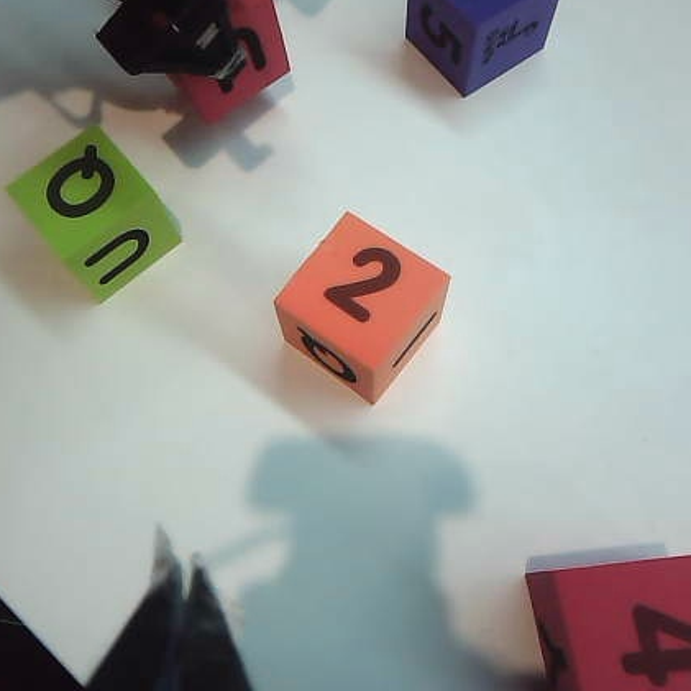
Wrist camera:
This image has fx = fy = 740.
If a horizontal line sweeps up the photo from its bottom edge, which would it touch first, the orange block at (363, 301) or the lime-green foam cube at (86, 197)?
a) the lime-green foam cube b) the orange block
b
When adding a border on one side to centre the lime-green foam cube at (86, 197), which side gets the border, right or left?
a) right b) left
b
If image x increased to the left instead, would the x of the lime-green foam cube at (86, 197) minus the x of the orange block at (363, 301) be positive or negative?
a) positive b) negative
a
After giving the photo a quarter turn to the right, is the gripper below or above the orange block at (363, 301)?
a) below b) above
b
